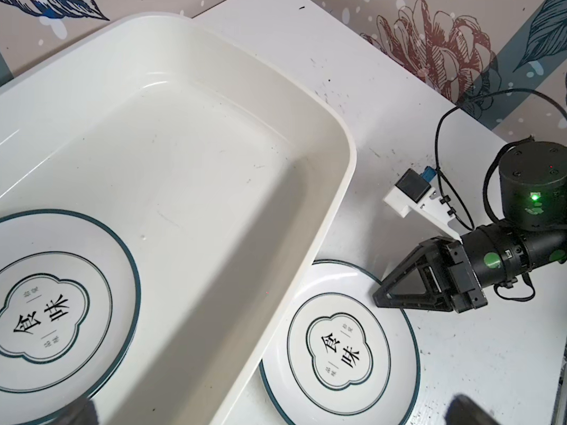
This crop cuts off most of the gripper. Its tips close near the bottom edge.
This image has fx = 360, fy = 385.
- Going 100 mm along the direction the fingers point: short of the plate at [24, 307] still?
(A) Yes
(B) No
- A
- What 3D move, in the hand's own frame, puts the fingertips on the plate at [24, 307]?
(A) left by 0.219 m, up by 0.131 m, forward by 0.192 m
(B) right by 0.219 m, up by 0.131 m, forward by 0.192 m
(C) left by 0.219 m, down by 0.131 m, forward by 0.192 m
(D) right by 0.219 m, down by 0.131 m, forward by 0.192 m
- C
